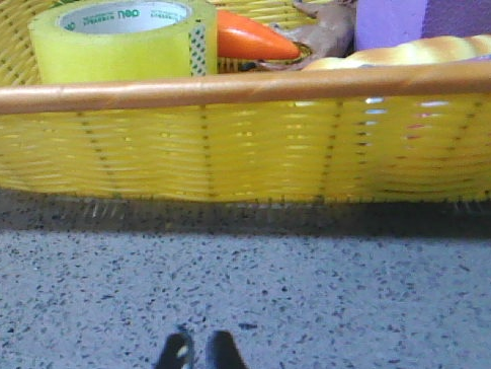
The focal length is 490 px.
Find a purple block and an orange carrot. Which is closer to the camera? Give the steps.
Purple block: at (422, 18), depth ≈ 27.5 cm
Orange carrot: at (255, 39), depth ≈ 33.0 cm
Comparison: 27.5 < 33.0
Answer: purple block
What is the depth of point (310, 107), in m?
0.16
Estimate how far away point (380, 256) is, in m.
0.20
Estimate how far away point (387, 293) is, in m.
0.18
